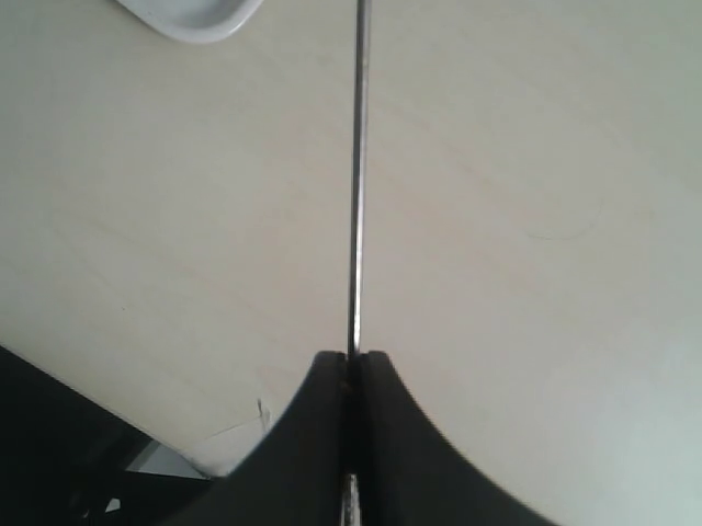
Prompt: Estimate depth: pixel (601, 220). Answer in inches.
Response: Approx. 11.6 inches.

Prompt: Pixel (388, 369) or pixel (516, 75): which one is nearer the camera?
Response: Pixel (388, 369).

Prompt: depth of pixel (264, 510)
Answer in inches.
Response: Approx. 2.5 inches.

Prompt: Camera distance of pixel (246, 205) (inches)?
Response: Approx. 10.9 inches.

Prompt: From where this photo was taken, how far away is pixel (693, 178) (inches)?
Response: Approx. 11.8 inches.

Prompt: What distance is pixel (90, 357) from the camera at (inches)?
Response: Approx. 10.6 inches.

